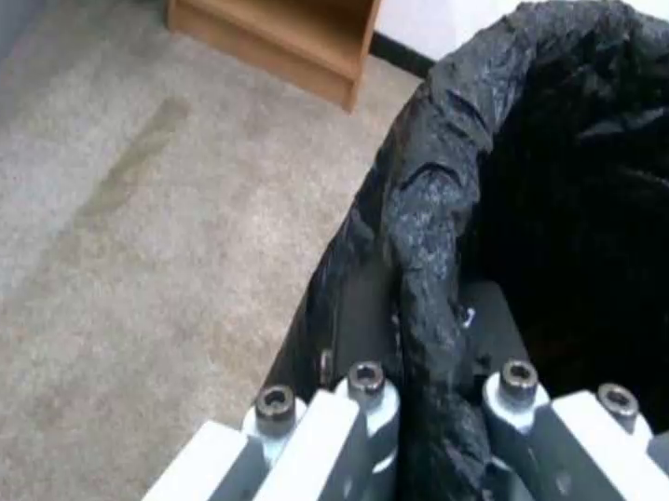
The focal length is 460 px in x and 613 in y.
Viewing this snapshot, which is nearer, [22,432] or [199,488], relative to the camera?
[199,488]

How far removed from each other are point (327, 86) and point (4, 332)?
68.0 cm

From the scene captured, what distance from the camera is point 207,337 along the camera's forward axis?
53.8cm

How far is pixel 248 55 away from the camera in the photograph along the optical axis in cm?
97.7

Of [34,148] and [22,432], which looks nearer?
[22,432]

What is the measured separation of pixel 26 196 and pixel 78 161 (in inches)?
3.19

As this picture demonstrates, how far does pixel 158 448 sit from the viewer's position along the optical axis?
1.462ft

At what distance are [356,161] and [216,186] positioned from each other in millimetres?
283

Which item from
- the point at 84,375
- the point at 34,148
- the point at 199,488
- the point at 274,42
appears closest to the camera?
the point at 199,488

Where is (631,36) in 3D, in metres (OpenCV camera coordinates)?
(0.102, -0.055, 0.149)

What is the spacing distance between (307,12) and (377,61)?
229 millimetres

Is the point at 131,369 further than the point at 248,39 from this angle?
No

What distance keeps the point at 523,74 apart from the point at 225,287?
0.504 metres

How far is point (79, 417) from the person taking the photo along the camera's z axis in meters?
0.443

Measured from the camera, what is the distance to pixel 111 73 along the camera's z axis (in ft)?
2.640

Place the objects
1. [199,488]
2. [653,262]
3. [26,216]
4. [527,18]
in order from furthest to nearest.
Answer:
[26,216] → [653,262] → [527,18] → [199,488]

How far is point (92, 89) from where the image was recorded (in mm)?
762

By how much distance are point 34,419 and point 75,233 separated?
0.198 metres

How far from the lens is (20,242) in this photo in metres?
0.544

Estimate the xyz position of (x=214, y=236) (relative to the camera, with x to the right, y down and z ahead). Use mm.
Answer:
(-162, -14, 642)

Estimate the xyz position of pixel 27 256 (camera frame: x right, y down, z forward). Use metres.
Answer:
(-0.340, 0.006, 0.535)

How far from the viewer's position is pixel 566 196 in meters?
0.189

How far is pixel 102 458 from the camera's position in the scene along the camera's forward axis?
16.79 inches
